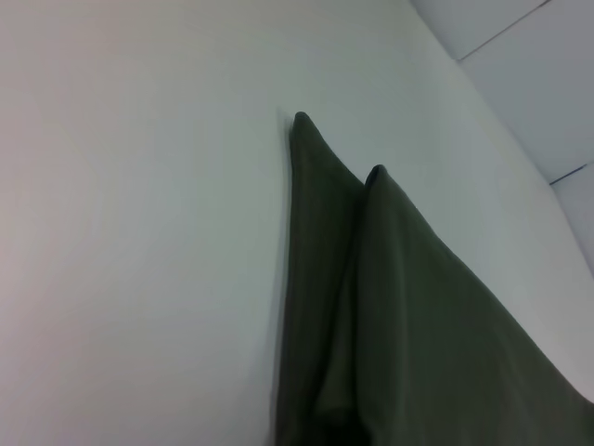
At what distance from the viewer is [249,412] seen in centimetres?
19.1

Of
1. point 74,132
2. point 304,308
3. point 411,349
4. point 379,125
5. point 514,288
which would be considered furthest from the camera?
point 514,288

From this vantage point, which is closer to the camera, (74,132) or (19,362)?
(19,362)

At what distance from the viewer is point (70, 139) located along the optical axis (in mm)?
189

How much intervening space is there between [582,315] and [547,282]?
12.5 cm

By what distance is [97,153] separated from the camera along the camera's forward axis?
19.6 cm

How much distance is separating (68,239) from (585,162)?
120.9 cm

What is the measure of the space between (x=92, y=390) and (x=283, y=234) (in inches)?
5.16

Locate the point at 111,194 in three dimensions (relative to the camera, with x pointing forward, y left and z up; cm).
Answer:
(19.1, 6.0, 1.1)

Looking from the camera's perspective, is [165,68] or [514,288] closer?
[165,68]

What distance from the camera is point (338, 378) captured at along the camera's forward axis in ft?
0.725

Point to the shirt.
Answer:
[390,316]

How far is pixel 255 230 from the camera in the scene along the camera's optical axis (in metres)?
0.249

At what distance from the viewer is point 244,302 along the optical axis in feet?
0.714

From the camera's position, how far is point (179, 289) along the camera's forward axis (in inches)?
7.64

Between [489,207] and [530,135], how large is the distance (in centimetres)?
54.8

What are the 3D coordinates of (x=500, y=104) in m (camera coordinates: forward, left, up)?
(1.060, -0.390, 0.228)

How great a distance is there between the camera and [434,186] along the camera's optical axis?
513 millimetres
